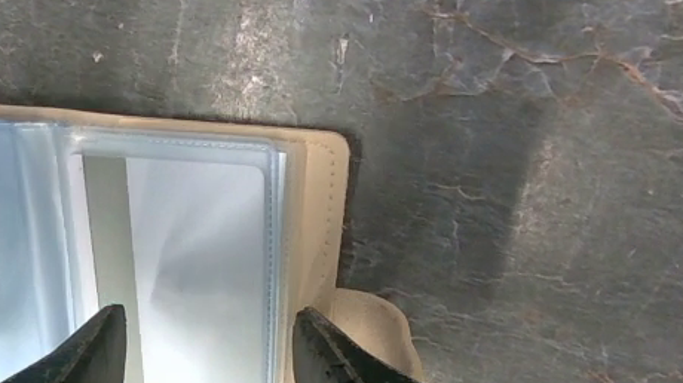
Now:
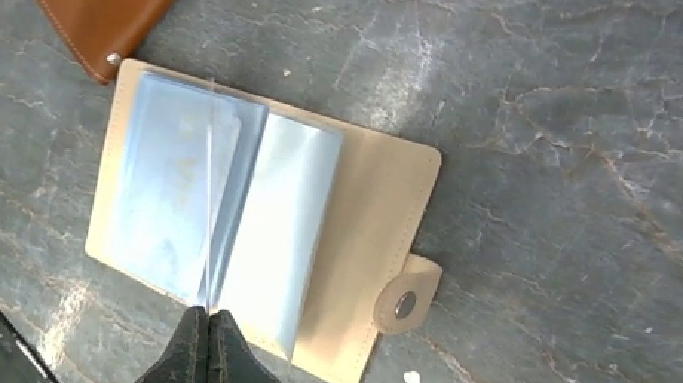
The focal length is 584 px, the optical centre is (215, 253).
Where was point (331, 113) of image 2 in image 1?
[179, 103]
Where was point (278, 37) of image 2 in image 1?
[67, 6]
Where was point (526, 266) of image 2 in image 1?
[537, 256]
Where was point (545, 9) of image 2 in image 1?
out of view
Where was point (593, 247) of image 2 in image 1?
[634, 205]
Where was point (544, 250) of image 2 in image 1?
[558, 226]
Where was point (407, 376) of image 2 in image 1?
out of view
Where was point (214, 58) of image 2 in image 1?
out of view
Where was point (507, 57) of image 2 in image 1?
out of view
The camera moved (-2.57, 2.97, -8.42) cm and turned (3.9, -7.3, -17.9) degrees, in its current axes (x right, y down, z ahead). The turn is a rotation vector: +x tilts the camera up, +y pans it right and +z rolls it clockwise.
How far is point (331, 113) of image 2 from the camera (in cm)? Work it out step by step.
In image 1: (179, 103)
Lens distortion: small
Without the rotation = (179, 103) rotated by (-3.9, 7.3, 17.9) degrees = (294, 151)
Shift in y = 151 - 113 = 38 px
Pixels from centre = 151 - 253 = -102 px
Depth = (focal length · move down - pixels from centre · move ahead) / shift = (584 · 2.97 - (-102) · (-8.42)) / 38 = (1734.48 - 858.84) / 38 = 875.64 / 38 = 23.0 cm
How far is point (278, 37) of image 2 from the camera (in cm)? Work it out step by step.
In image 1: (67, 6)
Lens distortion: small
Without the rotation = (67, 6) rotated by (-3.9, 7.3, 17.9) degrees = (219, 34)
Shift in x = 219 - 278 = -59 px
Pixels from centre = 219 - 215 = 4 px
Depth = (focal length · move right - pixels from centre · move ahead) / shift = (584 · (-2.57) - 4 · (-8.42)) / (-59) = (-1500.88 - (-33.68)) / (-59) = -1467.2 / (-59) = 24.9 cm
